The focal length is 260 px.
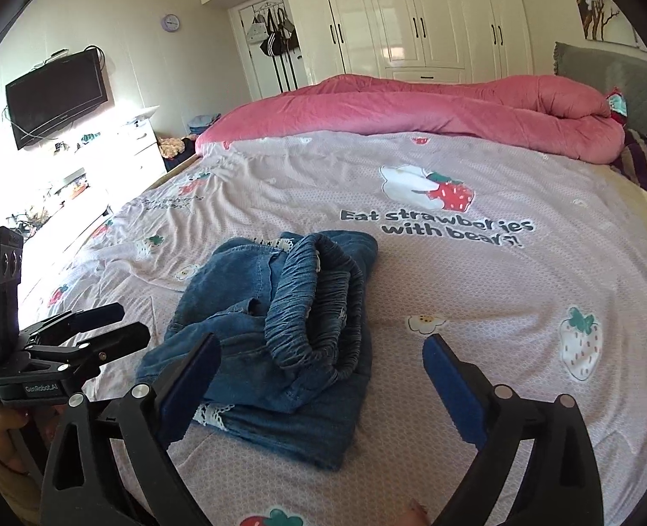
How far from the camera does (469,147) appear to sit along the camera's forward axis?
0.46 metres

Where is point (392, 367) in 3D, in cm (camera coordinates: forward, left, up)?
(17.4, -5.0, -7.6)

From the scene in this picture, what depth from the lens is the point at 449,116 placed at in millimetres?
523

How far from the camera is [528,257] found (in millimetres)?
222

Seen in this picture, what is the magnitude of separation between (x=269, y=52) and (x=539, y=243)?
3548 mm

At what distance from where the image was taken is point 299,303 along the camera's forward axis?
5.87 inches

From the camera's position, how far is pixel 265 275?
8.38 inches

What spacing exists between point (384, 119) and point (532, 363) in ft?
2.05

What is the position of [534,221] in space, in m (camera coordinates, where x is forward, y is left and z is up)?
(0.258, -0.277, 0.055)

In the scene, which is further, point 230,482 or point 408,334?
point 408,334

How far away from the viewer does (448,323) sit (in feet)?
0.61

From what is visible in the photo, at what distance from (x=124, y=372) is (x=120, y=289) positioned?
16.7 centimetres

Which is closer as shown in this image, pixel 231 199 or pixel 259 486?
pixel 259 486

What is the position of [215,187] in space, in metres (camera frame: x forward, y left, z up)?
(0.541, 0.245, 0.170)

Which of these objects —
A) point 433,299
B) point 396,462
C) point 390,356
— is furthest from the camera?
point 433,299

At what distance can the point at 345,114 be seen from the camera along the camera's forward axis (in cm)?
62.3

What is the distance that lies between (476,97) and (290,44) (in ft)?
9.05

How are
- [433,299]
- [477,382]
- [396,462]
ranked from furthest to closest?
[433,299] → [396,462] → [477,382]

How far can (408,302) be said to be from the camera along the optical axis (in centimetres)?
22.0

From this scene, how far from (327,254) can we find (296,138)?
1.855 feet

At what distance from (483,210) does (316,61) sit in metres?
2.68

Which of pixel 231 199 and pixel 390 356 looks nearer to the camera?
pixel 390 356

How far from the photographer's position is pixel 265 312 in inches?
7.24
